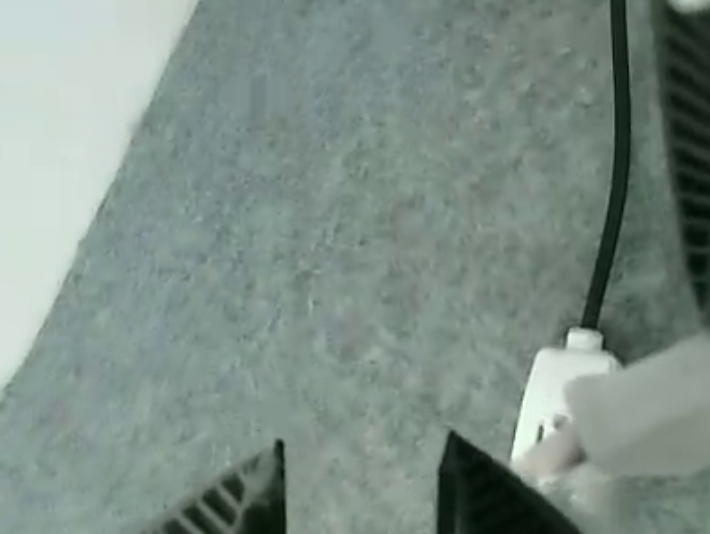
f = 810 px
closest between the spot at pixel (590, 145) and the spot at pixel (455, 6) - the spot at pixel (590, 145)
spatial distance the spot at pixel (78, 13) to the spot at pixel (71, 91) - 4 centimetres
depth at the spot at pixel (78, 13) - 45 centimetres
depth of the spot at pixel (669, 340) - 27 centimetres
d(the spot at pixel (455, 6), the spot at pixel (590, 145)) - 9 centimetres
depth to the spot at pixel (561, 49) - 31 centimetres
camera depth of the spot at pixel (71, 91) - 46 centimetres
